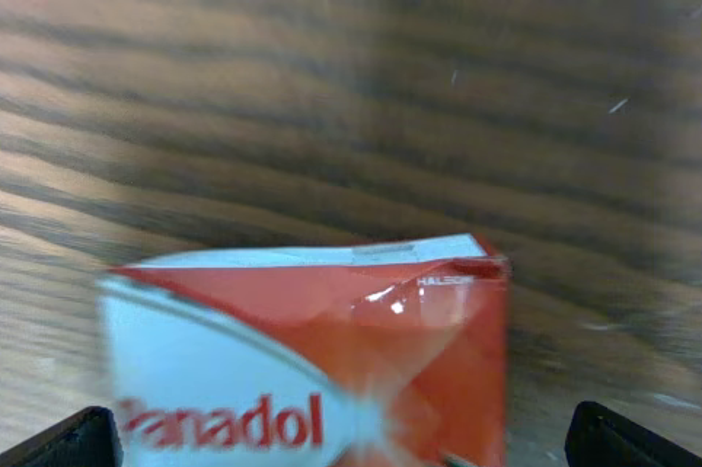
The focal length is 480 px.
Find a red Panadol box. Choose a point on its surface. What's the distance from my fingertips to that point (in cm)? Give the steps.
Where the fingertips would meet: pixel (326, 430), depth ~ 9.5 cm
Red Panadol box: pixel (328, 393), depth ~ 7.7 cm
Forward = object depth - fingertip depth = 7.7 - 9.5 = -1.8 cm
Right of the fingertips ~ 0.0 cm
Down from the fingertips ~ -1.2 cm
Straight-line distance = sqrt(forward**2 + right**2 + down**2) = sqrt((-1.8)**2 + 0.0**2 + (-1.2)**2) = 2.2 cm
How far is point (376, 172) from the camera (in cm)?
10.8
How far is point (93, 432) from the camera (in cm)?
8.7
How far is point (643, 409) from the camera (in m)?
0.106
